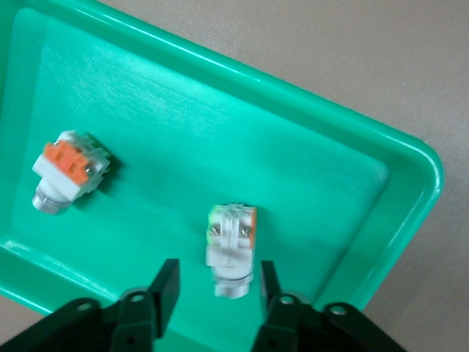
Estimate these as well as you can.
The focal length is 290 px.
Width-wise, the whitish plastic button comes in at 3.3cm.
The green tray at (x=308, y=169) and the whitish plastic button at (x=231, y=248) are 7.8cm apart.
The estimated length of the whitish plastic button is 6.7cm.
